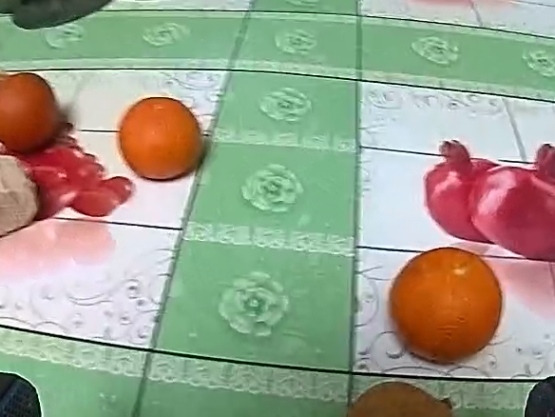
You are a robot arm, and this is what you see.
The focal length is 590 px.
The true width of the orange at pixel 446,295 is 0.031 metres.
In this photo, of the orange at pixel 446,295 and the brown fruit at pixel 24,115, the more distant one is the brown fruit.
